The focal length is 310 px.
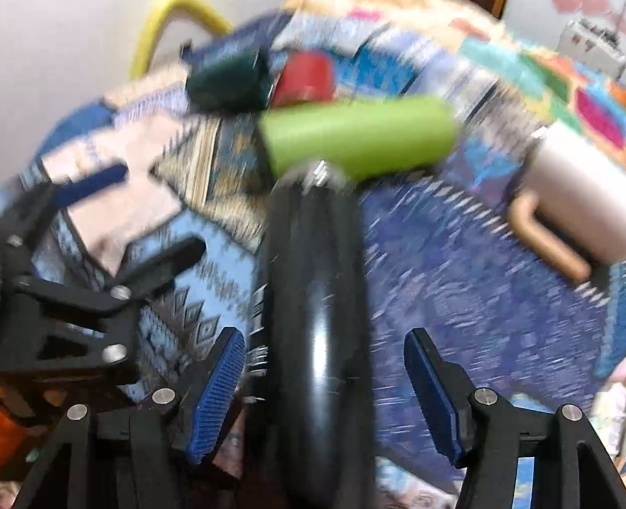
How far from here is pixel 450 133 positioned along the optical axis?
9.05 inches

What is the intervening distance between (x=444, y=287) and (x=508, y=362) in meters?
0.071

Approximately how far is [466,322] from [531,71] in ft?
1.882

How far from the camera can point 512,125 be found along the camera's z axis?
40.4 centimetres

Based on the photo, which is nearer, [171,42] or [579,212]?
[579,212]

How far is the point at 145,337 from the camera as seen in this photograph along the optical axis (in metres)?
0.199

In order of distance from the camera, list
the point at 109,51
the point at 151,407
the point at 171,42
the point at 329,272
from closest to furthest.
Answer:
the point at 151,407
the point at 329,272
the point at 109,51
the point at 171,42

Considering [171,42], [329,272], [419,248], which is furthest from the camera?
[171,42]

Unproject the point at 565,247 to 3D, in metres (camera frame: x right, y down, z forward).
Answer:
(0.218, -0.007, 0.207)

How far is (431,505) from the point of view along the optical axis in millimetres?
129

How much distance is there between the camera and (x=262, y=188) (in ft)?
0.818

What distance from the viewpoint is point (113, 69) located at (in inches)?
34.21

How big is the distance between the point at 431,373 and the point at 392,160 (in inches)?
7.41

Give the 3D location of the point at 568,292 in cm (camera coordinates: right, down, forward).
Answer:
(21.5, 3.2, 19.9)

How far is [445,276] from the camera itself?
208 mm

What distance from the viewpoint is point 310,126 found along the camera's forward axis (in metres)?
0.205

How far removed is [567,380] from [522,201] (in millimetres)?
152

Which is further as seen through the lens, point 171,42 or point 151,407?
point 171,42

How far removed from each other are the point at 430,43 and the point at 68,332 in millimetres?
605

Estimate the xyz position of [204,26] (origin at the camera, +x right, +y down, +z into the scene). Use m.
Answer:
(-0.494, -1.017, 1.069)

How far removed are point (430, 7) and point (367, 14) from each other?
24.1cm

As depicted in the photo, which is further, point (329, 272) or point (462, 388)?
point (329, 272)

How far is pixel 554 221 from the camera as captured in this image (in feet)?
0.721
